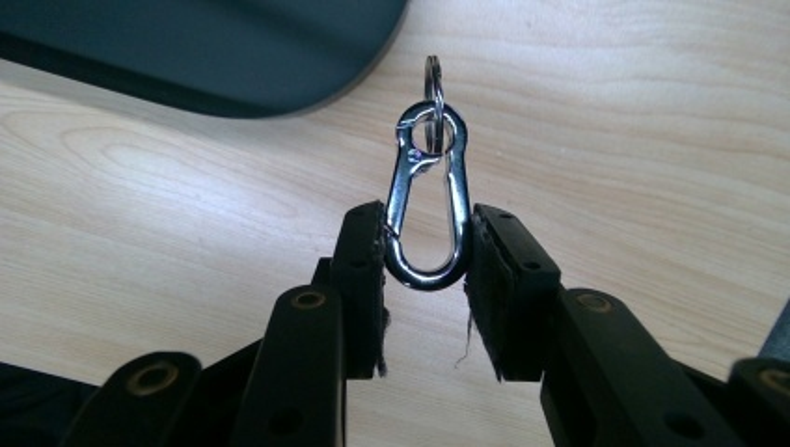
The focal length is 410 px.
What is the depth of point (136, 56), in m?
0.196
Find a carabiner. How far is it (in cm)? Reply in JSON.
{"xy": [416, 161], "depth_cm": 10.0}
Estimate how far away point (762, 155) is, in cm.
20.8
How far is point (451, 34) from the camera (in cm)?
19.5
